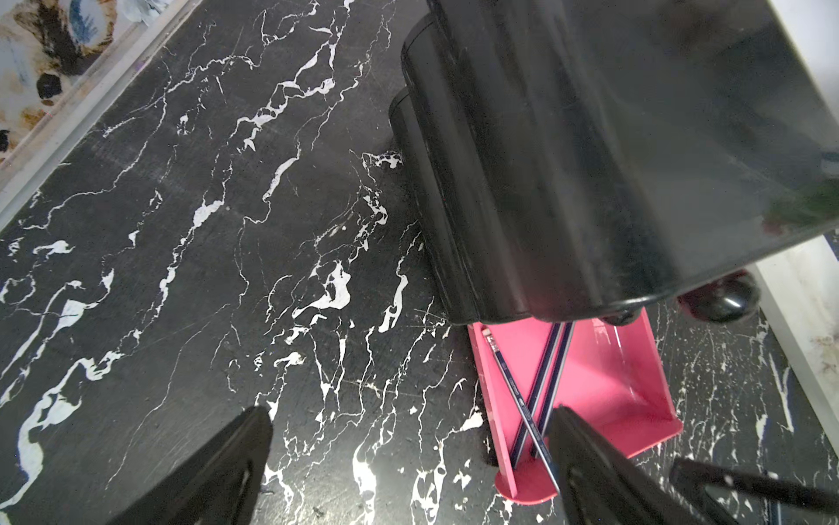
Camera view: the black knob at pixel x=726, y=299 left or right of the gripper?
The side of the gripper that the black knob at pixel x=726, y=299 is on is the right.
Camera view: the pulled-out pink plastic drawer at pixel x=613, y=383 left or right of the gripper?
The side of the gripper that the pulled-out pink plastic drawer at pixel x=613, y=383 is on is the right.
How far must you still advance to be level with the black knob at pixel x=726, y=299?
The approach-axis offset between the TCP and the black knob at pixel x=726, y=299 is 0.054 m.
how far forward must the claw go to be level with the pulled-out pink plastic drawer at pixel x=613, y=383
The pulled-out pink plastic drawer at pixel x=613, y=383 lies ahead of the gripper tips, along the gripper axis, by 0.142 m.
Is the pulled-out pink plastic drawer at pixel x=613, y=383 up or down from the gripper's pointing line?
In the gripper's own frame, pointing straight at the pulled-out pink plastic drawer at pixel x=613, y=383 requires the gripper to move down.
